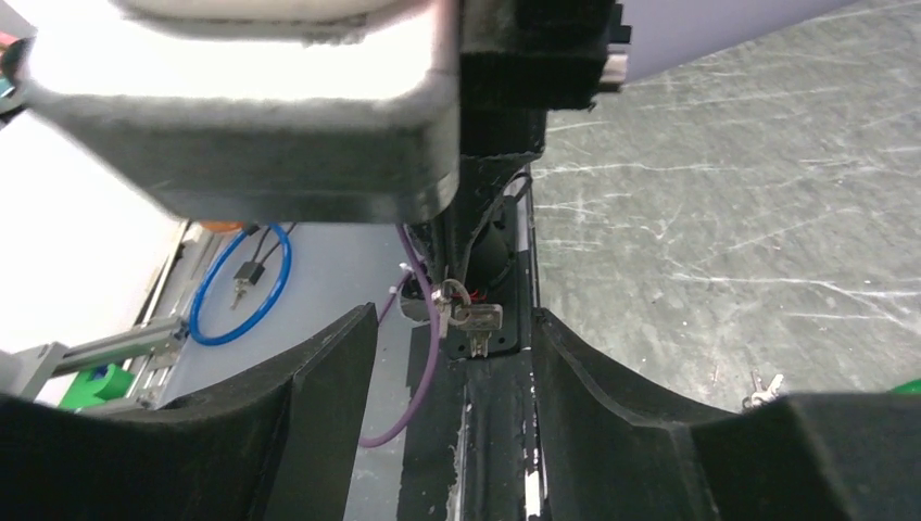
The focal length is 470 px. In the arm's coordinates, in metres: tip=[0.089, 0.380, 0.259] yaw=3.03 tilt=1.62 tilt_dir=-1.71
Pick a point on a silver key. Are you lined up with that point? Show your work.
Silver key: pixel (481, 315)
Spot straight below the gripper: (611, 518)
Offset right in the picture ≈ -0.003 m
Offset up in the picture ≈ 0.025 m
Picture right, in the arm's axes = (cos(yaw), sin(yaw)) = (cos(3.03), sin(3.03)) = (-0.994, 0.111)
Picture up, in the arm's axes = (-sin(yaw), cos(yaw)) = (-0.111, -0.994)
Move = offset right × picture right + offset up × picture up = -0.003 × (-0.994, 0.111) + 0.025 × (-0.111, -0.994) = (0.000, -0.025) m
Goal = tip + move = (0.089, 0.380) + (0.000, -0.025) = (0.089, 0.355) m
Distance to move = √(0.000² + (-0.025)²) = 0.025 m
Lined up (within 0.02 m)? 0.025 ≥ 0.02, so no
